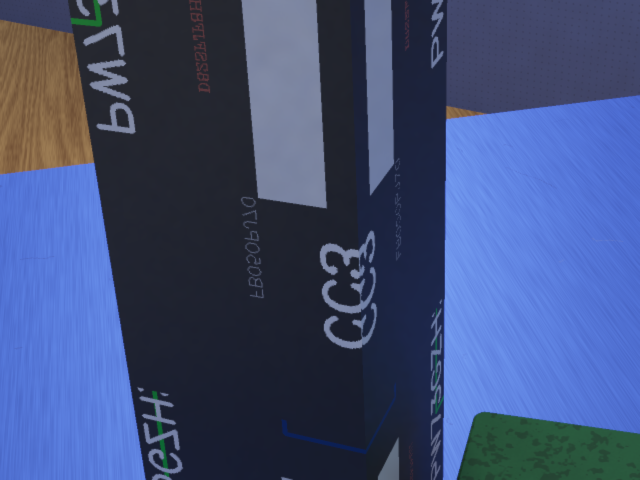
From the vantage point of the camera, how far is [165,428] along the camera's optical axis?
318mm

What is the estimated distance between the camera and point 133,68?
0.862 feet

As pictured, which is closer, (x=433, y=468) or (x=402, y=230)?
(x=402, y=230)

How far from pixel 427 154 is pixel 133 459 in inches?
6.48

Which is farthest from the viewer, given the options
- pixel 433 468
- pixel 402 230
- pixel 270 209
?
pixel 433 468

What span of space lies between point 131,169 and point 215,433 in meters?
0.08

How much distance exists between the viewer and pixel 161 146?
27.1 cm

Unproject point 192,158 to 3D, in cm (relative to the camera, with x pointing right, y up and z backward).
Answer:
(-2.9, 1.9, -26.9)

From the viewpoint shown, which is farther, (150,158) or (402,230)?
(402,230)

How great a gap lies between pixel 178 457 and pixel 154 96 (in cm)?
10.9

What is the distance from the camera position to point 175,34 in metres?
0.25

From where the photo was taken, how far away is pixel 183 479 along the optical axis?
326mm

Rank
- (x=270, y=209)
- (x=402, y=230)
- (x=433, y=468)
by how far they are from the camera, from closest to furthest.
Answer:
(x=270, y=209) < (x=402, y=230) < (x=433, y=468)

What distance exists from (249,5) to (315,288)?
0.07m

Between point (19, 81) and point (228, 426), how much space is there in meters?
2.78

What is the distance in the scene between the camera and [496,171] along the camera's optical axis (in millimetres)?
573

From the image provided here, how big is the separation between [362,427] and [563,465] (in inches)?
2.83

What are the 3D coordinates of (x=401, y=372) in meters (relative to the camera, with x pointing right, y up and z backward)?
(0.022, -0.036, -0.315)

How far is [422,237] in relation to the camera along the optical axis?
0.31 metres

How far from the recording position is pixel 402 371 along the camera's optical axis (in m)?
0.32

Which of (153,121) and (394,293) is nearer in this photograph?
(153,121)

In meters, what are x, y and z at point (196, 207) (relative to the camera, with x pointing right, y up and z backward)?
(-0.029, 0.008, -0.276)

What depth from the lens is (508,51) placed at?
2545 millimetres
